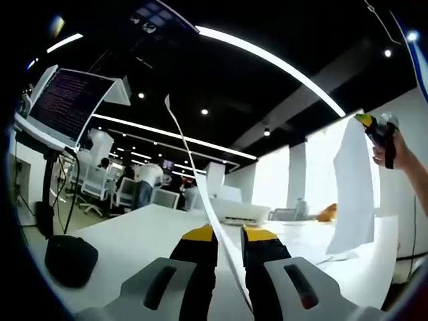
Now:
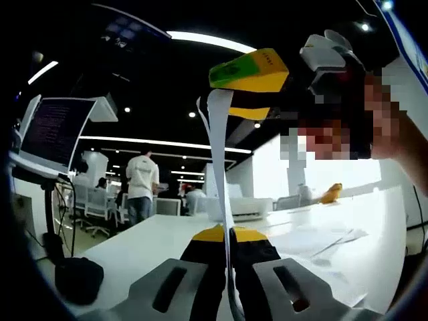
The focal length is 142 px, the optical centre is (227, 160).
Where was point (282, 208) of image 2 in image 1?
[278, 219]
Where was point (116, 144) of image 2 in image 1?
[125, 127]
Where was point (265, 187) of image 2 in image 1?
[265, 195]
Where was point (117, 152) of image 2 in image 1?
[124, 135]
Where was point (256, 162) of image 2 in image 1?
[259, 169]
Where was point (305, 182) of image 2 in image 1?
[304, 198]
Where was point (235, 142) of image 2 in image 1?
[242, 146]
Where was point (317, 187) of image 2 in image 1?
[315, 204]
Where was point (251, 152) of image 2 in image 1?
[256, 158]
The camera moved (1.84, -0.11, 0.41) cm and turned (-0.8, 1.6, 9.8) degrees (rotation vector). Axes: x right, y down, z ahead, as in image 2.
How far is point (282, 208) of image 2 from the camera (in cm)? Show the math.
In image 1: (278, 219)
Lens distortion: too large to triangulate
Estimated depth ~ 189.9 cm
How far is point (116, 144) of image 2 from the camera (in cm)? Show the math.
In image 1: (125, 127)
Lens distortion: too large to triangulate
Estimated depth ~ 414.2 cm
